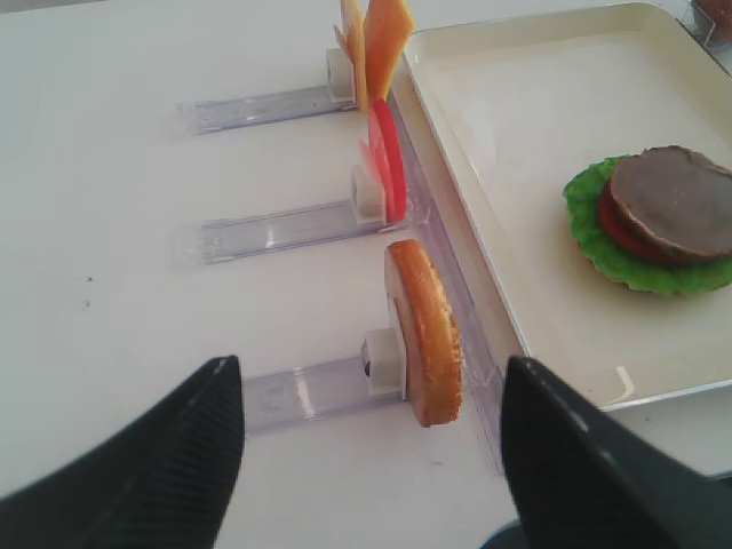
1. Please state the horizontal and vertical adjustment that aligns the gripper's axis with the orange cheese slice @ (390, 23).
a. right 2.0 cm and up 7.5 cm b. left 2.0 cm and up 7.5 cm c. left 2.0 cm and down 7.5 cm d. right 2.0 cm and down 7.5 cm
a.
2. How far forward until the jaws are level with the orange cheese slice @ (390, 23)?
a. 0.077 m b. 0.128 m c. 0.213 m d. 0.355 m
d.
